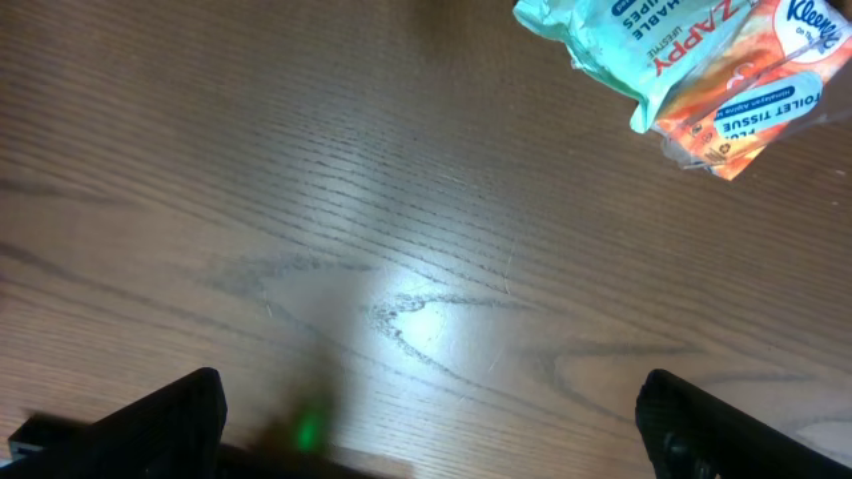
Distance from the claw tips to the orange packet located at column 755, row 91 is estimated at 193 millimetres.
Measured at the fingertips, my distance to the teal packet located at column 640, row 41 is 161 millimetres.
